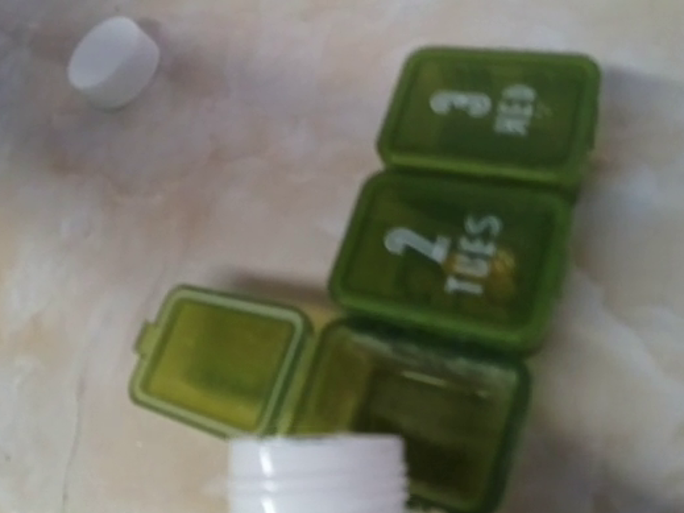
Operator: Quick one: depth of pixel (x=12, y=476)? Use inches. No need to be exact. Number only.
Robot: 7
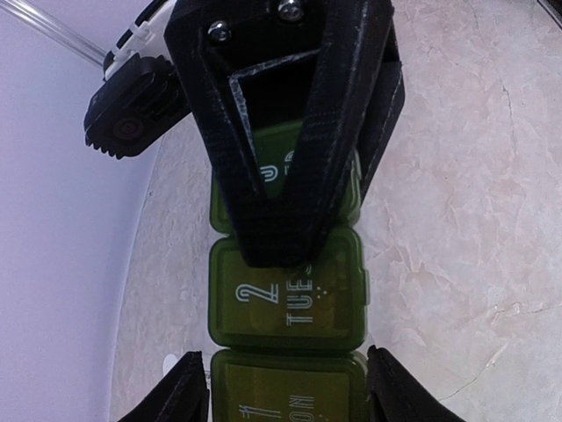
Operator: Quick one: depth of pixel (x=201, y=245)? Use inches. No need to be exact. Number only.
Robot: 16
